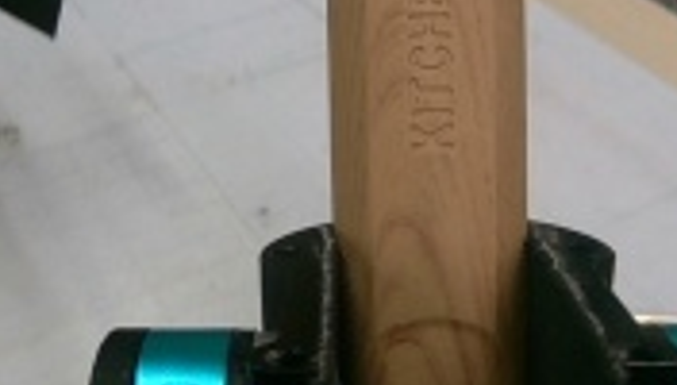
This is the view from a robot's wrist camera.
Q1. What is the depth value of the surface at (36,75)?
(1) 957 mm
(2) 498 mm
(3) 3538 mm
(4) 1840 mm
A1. (2)

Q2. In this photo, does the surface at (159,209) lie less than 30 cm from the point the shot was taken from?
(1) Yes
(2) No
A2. (2)

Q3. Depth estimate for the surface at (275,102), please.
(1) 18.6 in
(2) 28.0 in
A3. (1)

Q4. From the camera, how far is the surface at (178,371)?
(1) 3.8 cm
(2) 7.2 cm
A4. (2)

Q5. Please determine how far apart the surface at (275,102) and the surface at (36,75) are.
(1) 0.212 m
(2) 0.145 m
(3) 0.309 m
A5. (2)

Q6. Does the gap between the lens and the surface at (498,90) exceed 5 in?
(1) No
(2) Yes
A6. (1)

